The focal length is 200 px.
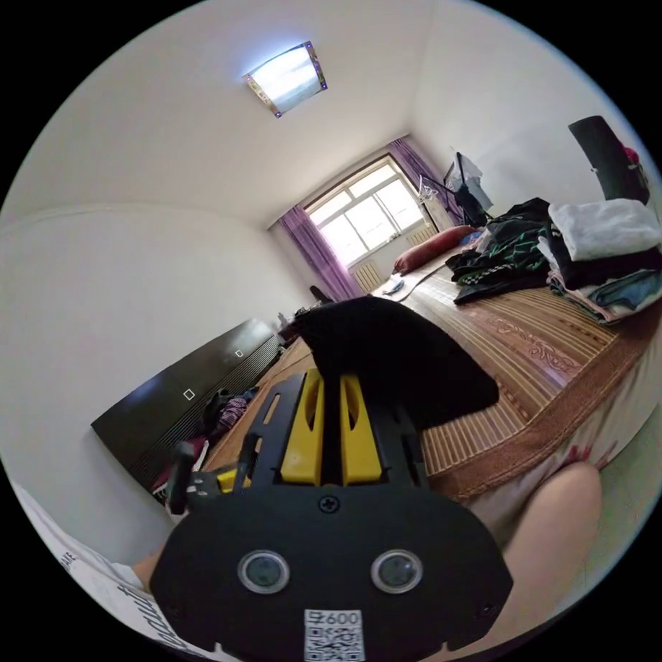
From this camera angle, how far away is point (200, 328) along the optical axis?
216.2 cm

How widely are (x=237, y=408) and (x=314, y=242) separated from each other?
16.272 ft

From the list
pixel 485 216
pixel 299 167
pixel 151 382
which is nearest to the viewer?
pixel 151 382

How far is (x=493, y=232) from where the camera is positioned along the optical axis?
0.756m

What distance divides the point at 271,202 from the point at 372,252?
2908 millimetres

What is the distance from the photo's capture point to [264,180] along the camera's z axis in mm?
3453

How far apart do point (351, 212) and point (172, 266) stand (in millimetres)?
4616

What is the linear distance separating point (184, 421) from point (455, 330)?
6.694 ft

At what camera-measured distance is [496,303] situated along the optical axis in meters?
0.547

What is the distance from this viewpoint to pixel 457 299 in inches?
28.62

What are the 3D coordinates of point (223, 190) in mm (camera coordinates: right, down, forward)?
(-2006, -2679, 2982)

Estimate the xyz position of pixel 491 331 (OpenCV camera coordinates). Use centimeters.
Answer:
(45.7, -0.4, 47.2)

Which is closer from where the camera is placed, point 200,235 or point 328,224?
point 200,235

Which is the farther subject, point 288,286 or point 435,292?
point 288,286

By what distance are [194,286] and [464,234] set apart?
3.236 m

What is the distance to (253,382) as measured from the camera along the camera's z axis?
2.273 meters

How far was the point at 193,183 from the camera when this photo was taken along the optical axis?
2338 mm

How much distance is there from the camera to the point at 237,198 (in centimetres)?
347.7

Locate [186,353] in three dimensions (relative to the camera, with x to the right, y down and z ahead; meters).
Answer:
(-1.561, 0.223, 1.849)

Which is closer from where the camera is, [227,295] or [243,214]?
[227,295]

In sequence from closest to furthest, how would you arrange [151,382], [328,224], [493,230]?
[493,230] → [151,382] → [328,224]

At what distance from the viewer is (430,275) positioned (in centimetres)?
131.8

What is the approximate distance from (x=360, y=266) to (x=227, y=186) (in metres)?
3.743
